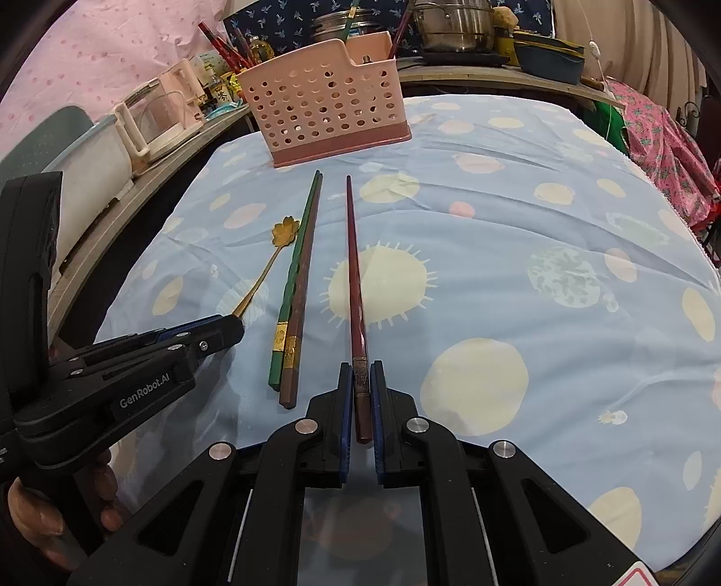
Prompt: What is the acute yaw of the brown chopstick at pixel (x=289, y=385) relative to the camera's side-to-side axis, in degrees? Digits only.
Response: 86

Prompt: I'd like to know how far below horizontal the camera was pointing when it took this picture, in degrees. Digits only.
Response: 49

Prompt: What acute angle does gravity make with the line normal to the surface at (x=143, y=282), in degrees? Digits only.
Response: 0

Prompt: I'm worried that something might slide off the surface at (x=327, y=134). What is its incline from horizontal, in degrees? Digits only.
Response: 88

